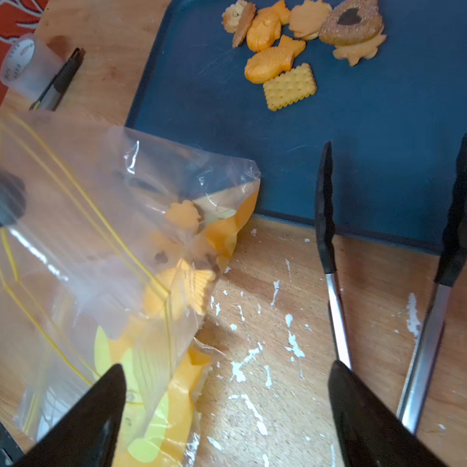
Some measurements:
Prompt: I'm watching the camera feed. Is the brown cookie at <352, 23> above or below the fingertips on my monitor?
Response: above

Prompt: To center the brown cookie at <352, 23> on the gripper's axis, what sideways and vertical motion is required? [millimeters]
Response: right 107; up 136

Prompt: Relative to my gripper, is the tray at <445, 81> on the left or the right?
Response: right

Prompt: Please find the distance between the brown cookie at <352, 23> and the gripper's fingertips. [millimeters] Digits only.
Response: 281

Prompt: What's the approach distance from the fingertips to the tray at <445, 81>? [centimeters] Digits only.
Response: 18.3

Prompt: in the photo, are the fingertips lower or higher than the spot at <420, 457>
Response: higher

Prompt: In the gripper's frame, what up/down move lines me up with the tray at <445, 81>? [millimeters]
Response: up 92

